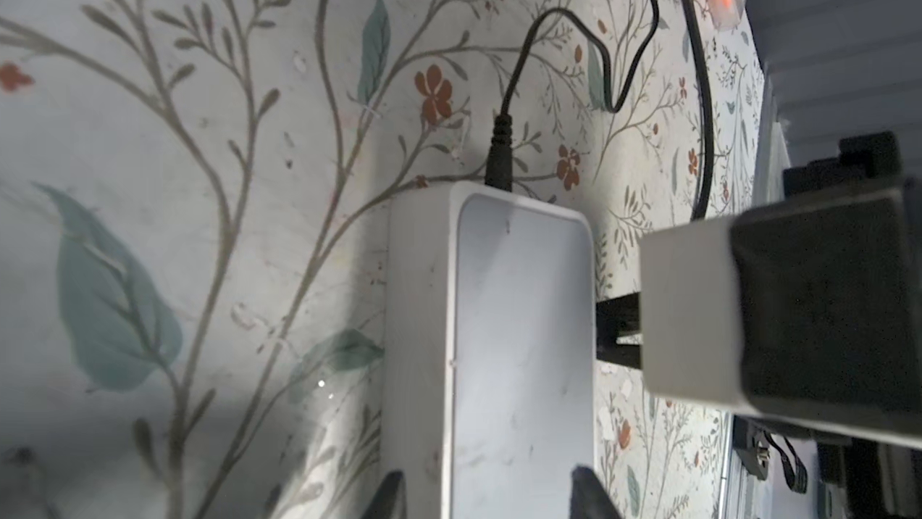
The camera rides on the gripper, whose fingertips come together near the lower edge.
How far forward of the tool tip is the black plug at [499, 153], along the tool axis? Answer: 8.2 centimetres
